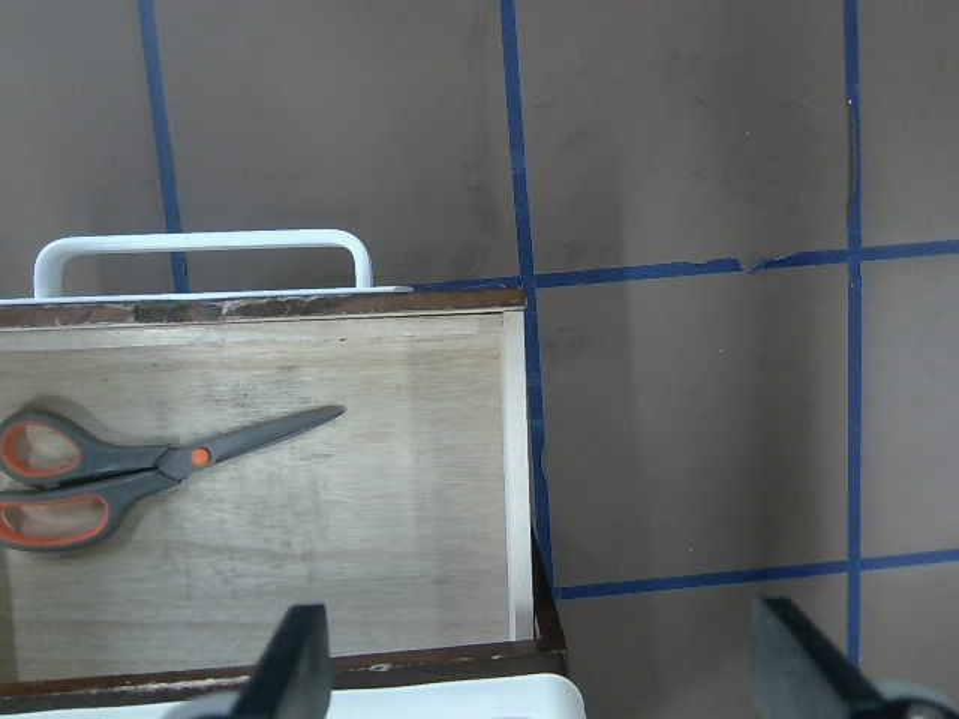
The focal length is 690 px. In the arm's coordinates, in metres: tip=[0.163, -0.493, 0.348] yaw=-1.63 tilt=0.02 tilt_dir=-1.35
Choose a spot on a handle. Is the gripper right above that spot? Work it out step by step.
Handle: pixel (57, 253)
Going straight down, the gripper lands at: (496, 428)
Error right in the image ≈ -0.216 m
Error up in the image ≈ 0.099 m
Image right, in the arm's axes = (cos(yaw), sin(yaw)) = (cos(-1.63), sin(-1.63)) = (-0.059, -0.998)
Image up, in the arm's axes = (-sin(yaw), cos(yaw)) = (0.998, -0.059)
Move = error right × image right + error up × image up = -0.216 × (-0.059, -0.998) + 0.099 × (0.998, -0.059) = (0.112, 0.210) m
Goal = tip + move = (0.163, -0.493) + (0.112, 0.210) = (0.275, -0.283) m
Length of the move = √(0.112² + 0.210²) = 0.238 m
Lined up (within 0.02 m)? 0.238 ≥ 0.02, so no
